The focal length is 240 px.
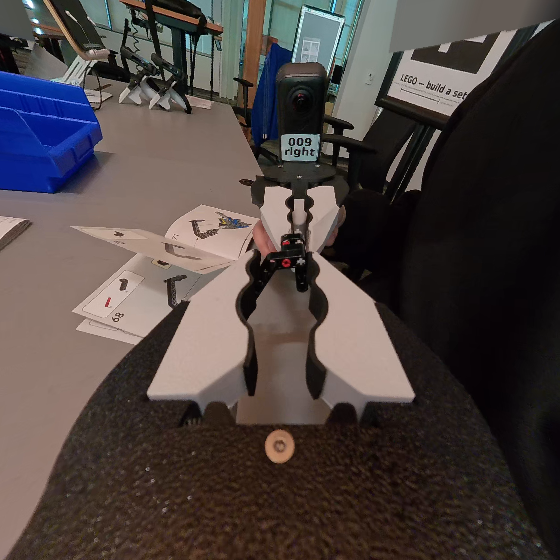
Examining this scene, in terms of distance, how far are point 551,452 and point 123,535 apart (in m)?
0.207

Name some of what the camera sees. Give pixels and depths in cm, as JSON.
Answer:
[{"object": "grey tabletop", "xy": [143, 166], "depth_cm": 47.6}]

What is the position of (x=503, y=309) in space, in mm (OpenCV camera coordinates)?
(154, 20, 166)

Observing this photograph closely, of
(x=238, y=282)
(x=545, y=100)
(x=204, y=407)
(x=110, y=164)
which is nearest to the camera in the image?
(x=204, y=407)

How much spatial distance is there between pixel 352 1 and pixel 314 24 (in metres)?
4.015

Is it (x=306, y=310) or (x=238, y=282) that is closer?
(x=238, y=282)

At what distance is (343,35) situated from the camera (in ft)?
13.488

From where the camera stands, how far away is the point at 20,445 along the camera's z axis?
144 mm

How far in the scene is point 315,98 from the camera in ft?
0.704

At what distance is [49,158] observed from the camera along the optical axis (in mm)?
310

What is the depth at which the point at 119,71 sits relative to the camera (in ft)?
9.365

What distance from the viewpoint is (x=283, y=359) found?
0.724 ft

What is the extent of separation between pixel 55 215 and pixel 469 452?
43.1cm

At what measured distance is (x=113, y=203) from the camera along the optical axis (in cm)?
35.7

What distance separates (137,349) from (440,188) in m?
0.276

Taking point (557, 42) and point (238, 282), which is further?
point (557, 42)

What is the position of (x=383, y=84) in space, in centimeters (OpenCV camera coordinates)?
(23.9, -44.9, 55.6)

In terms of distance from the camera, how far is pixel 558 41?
0.169 meters
